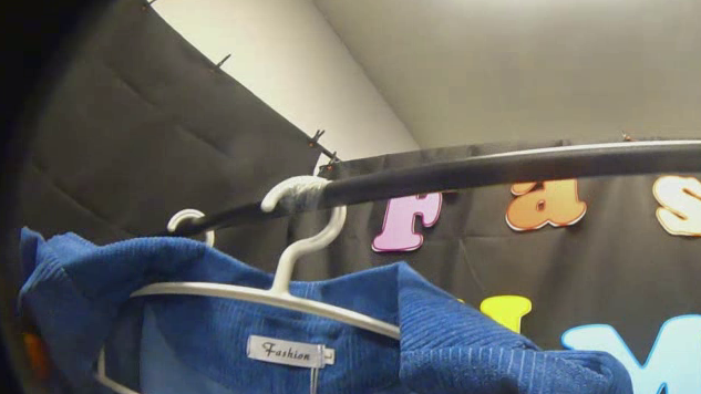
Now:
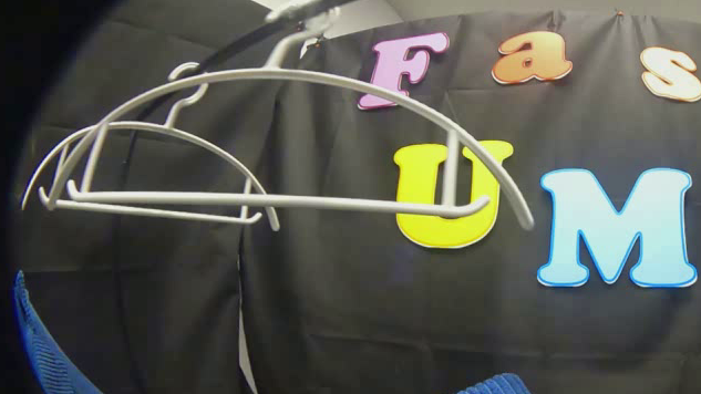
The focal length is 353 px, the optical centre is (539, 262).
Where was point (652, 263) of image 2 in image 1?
out of view
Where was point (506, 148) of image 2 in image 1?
[525, 304]
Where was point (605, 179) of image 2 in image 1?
[626, 333]
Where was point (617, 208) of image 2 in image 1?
[640, 362]
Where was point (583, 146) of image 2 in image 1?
[602, 296]
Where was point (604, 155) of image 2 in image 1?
[623, 304]
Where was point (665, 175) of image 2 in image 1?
[687, 323]
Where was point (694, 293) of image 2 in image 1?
out of view
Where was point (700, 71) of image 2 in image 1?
out of view
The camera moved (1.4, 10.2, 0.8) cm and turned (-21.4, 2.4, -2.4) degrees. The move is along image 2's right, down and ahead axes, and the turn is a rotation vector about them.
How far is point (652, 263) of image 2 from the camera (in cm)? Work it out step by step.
Match in image 1: out of view, so can't triangulate
Estimated depth ≈ 74.3 cm
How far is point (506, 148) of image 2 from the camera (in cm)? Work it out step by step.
Match in image 1: (525, 304)
Lens distortion: too large to triangulate
Estimated depth ≈ 80.9 cm
